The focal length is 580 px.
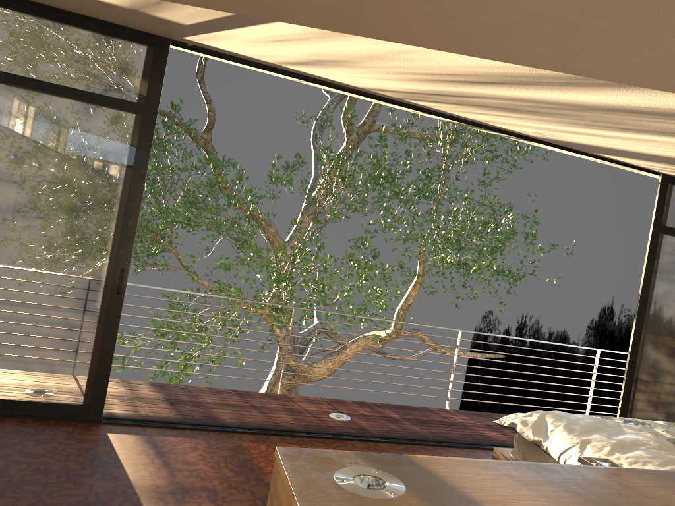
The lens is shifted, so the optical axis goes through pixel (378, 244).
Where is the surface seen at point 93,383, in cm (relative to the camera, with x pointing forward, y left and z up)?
(368, 180, -88)

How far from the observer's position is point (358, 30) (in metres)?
2.17

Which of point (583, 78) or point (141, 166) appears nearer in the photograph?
point (583, 78)

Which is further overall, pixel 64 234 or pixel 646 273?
pixel 646 273

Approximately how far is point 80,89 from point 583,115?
2.94 meters

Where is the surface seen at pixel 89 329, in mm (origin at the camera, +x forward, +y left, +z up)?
(3665, 1814, -538)

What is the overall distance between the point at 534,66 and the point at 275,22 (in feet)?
3.41

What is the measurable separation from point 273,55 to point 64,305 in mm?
2009

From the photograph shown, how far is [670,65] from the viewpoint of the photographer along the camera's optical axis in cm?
175

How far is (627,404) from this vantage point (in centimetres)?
501

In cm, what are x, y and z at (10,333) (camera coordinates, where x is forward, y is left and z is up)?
(353, 223, -54)

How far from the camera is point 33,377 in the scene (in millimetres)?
3579

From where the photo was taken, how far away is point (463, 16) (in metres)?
1.82

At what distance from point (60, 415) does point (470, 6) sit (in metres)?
3.44

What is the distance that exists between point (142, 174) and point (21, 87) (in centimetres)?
83

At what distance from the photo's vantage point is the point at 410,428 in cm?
476

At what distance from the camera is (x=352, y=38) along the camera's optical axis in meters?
2.30

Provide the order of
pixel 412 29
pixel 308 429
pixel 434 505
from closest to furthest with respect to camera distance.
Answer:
1. pixel 434 505
2. pixel 412 29
3. pixel 308 429

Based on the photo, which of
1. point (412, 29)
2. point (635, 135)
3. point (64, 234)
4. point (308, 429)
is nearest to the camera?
point (412, 29)

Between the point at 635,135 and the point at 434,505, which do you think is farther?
the point at 635,135

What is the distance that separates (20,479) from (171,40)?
8.63 ft

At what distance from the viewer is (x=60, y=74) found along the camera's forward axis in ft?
11.6

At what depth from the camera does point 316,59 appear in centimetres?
311
